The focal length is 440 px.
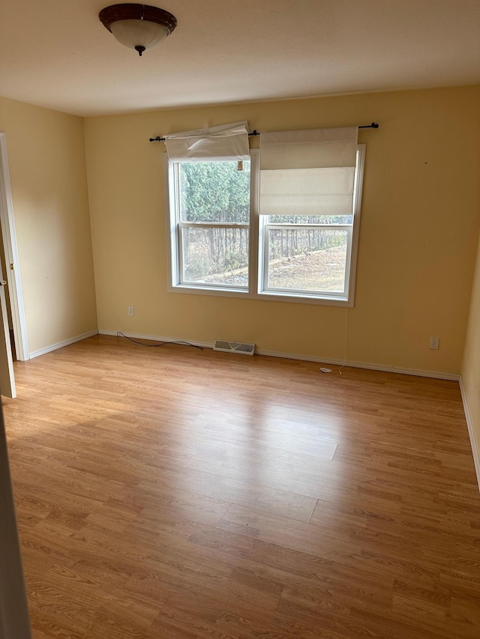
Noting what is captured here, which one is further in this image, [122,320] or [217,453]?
[122,320]

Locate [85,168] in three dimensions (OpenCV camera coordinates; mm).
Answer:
(-1733, -1695, 4902)

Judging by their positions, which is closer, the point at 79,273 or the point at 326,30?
the point at 326,30

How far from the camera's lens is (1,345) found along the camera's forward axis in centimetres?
334

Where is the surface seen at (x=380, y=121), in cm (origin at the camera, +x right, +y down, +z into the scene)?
(120, -169, 373)

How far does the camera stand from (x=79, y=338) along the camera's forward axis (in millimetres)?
5105

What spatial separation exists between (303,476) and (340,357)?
1.97 metres

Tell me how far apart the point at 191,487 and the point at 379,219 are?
9.18ft

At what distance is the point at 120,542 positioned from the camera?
201 cm

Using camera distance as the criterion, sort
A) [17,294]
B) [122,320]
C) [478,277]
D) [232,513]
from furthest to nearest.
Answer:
[122,320] → [17,294] → [478,277] → [232,513]

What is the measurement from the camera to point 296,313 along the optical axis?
14.4 feet

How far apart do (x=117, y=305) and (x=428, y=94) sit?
379 centimetres

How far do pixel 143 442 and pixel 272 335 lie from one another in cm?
203

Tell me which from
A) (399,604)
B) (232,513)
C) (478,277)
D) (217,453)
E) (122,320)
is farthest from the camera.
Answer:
(122,320)

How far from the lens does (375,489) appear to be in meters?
2.40

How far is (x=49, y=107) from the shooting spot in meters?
4.31

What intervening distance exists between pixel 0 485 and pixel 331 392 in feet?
11.1

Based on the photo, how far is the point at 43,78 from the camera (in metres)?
3.33

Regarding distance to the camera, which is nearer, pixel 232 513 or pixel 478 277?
pixel 232 513

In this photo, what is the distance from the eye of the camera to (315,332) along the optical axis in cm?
435

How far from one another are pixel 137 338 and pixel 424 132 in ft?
11.9

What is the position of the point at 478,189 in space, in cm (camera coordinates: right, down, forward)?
(193, -105, 356)

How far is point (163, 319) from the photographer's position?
500 centimetres
